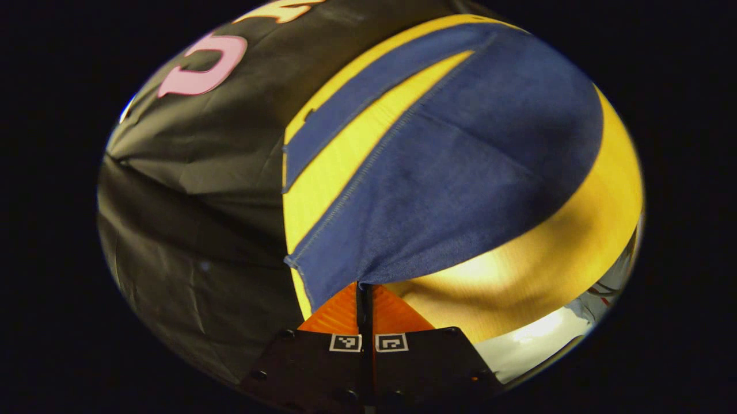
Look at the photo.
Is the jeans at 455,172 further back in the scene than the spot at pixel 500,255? yes
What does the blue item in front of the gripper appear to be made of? The blue item appears to be made of denim fabric.
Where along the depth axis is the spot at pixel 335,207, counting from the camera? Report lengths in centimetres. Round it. approximately 24 cm
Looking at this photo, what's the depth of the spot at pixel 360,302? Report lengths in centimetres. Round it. approximately 10 cm
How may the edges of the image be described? Dark, with a rounded fisheye border
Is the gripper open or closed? The gripper appears to be closed, with its orange fingers brought together.
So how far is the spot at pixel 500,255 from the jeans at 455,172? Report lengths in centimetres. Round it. approximately 8 cm
